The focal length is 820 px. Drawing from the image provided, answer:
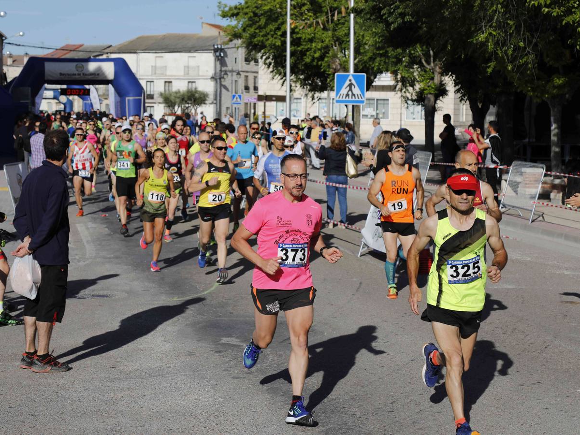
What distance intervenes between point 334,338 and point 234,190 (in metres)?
5.38

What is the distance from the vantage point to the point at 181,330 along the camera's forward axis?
815cm

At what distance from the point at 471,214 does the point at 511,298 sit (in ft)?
14.5

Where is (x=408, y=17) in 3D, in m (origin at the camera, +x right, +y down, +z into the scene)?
(3.14, -5.30, 21.78)

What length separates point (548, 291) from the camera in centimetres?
1015

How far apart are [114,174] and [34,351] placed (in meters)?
11.0

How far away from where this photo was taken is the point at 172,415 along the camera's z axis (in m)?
5.65

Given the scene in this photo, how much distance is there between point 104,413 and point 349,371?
208cm

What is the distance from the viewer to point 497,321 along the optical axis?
28.1ft

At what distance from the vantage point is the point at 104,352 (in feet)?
24.0

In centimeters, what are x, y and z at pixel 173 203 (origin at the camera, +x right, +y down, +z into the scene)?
(-198, -23, 1390)

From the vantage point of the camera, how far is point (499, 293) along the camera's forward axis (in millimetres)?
10020

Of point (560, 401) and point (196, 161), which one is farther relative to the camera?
point (196, 161)

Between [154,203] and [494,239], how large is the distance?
23.0 feet

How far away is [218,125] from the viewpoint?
19010 millimetres

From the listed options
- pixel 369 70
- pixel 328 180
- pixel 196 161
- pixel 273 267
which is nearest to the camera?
pixel 273 267

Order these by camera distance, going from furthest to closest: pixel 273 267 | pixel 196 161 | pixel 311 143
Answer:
pixel 311 143
pixel 196 161
pixel 273 267

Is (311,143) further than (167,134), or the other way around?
(311,143)

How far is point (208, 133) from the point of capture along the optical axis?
1324cm

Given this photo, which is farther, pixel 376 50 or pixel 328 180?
pixel 376 50

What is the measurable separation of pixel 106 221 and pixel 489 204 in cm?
1077

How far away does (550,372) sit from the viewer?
6772 mm

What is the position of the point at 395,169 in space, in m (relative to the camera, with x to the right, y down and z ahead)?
(1.25, -0.57, 9.78)
